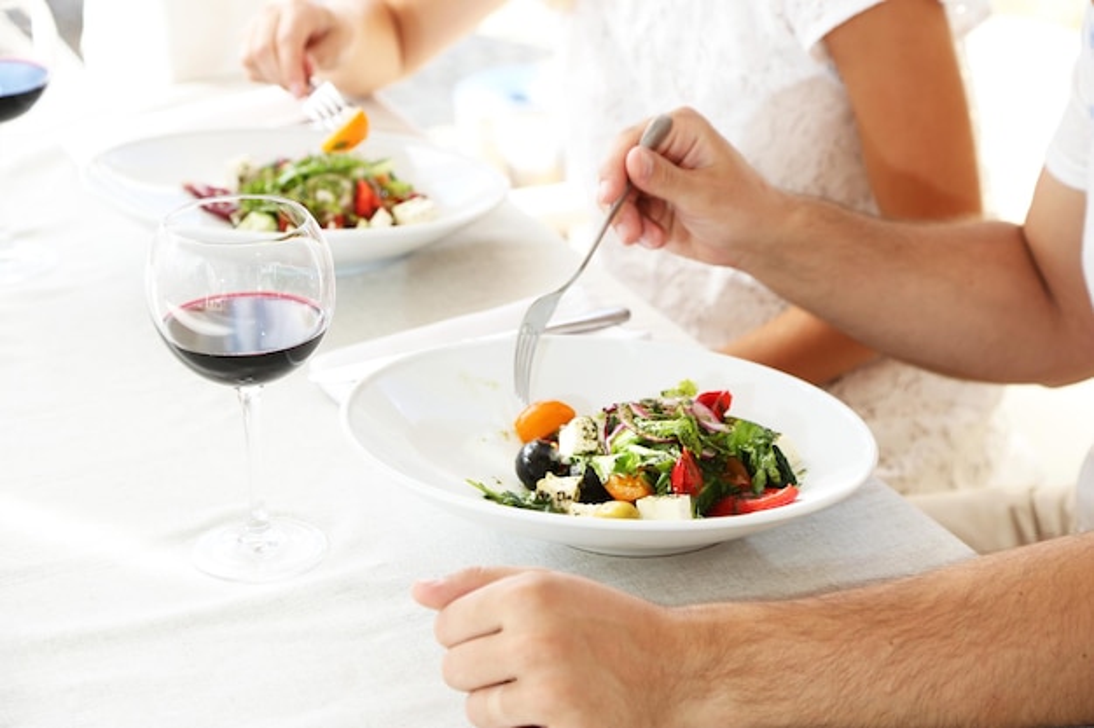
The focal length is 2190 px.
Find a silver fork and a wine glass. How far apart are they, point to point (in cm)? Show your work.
Silver fork: pixel (554, 297), depth ≈ 123.7 cm
Wine glass: pixel (243, 341), depth ≈ 103.1 cm
Offset across the image ≈ 15.0 cm
Depth offset = 123.7 − 103.1 = 20.6 cm
Total distance = √(offset across the image² + depth offset²) = √(15.0² + 20.6²) = 25.5 cm
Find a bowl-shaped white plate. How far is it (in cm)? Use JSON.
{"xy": [589, 374], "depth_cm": 120.4}
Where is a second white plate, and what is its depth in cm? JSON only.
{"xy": [221, 149], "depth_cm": 153.0}
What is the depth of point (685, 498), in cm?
103.7
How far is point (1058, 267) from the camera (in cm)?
136.2
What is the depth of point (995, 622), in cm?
99.7
